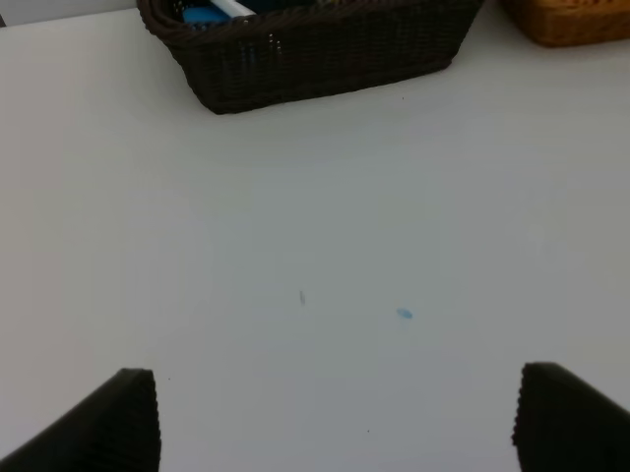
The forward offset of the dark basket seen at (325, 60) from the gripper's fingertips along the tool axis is 41.1 centimeters.
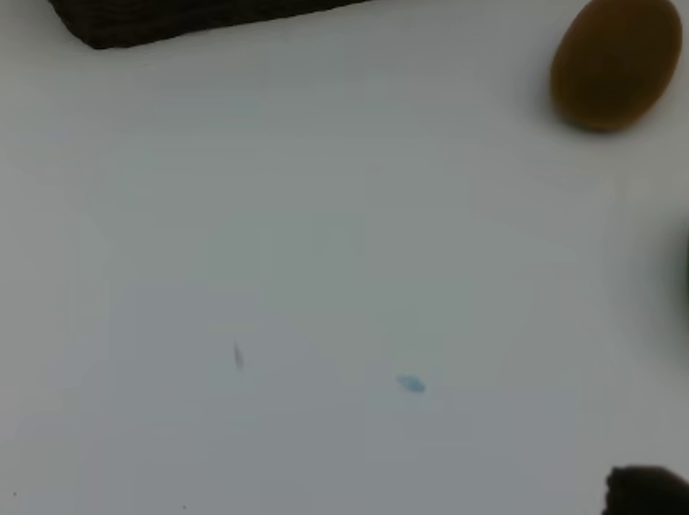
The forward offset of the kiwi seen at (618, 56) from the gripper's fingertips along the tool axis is 36.1 centimeters.
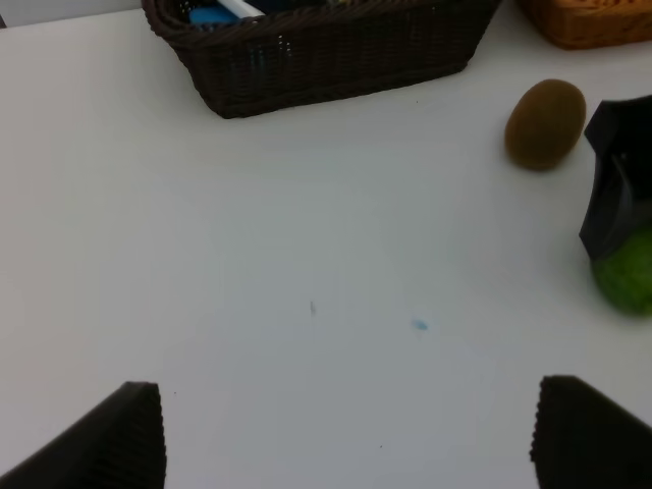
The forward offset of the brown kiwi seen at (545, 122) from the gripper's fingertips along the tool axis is 36.1 centimeters.
